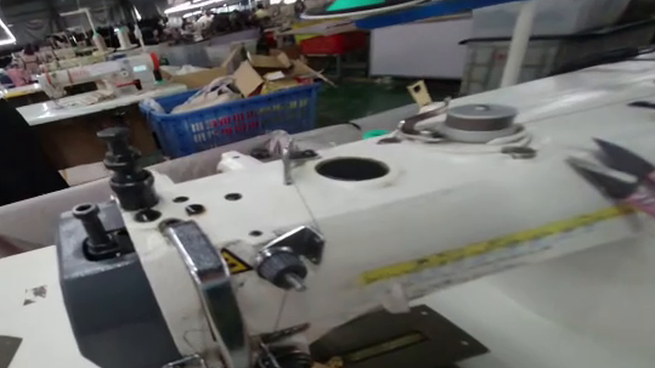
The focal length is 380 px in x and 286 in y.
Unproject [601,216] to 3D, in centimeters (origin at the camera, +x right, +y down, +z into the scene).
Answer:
(11.2, 1.9, 23.5)

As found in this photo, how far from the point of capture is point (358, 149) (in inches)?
8.51

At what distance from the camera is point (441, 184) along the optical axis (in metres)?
0.186

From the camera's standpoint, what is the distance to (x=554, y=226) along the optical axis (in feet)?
0.729

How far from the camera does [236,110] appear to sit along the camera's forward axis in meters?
1.372

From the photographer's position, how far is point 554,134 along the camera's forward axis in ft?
0.739

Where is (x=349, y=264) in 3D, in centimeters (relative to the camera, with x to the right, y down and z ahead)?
(0.7, 4.3, 17.1)

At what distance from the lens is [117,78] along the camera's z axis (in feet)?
5.226

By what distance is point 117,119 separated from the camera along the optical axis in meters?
1.714

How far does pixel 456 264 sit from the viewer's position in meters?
0.204

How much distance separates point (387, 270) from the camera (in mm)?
183
